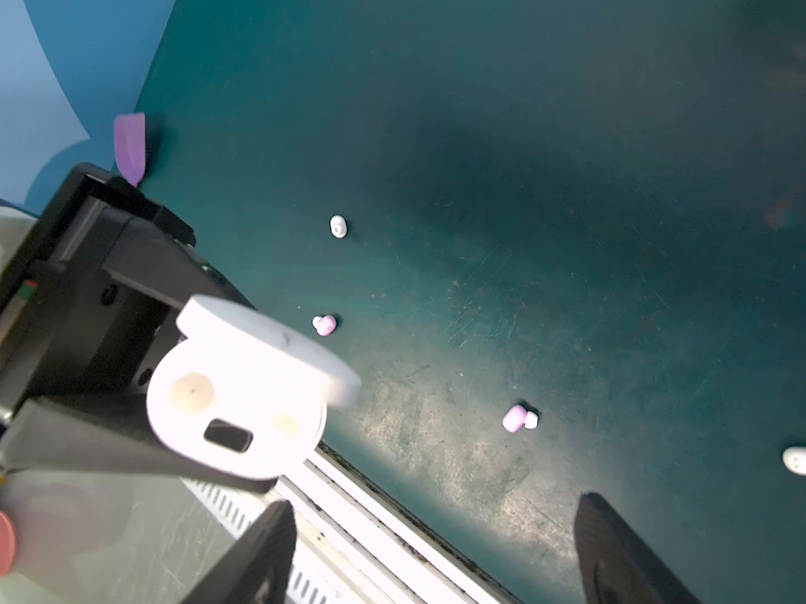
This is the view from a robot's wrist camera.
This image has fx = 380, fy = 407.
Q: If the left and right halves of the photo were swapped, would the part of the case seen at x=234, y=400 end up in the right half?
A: Yes
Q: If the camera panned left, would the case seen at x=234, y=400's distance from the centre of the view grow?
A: No
